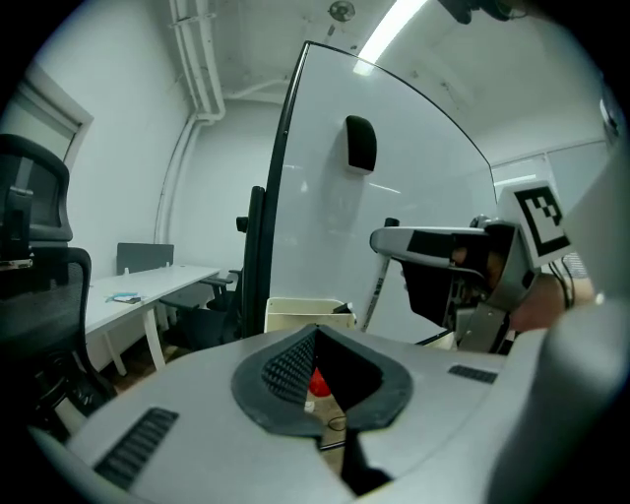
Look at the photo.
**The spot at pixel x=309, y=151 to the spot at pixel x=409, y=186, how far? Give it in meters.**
roughly 0.228 meters

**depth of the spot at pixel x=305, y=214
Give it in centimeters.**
roughly 23.2 centimeters

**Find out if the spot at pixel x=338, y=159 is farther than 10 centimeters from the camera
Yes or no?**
yes

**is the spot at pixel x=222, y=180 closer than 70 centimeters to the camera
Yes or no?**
no

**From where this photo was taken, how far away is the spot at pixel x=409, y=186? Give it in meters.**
roughly 0.285 meters

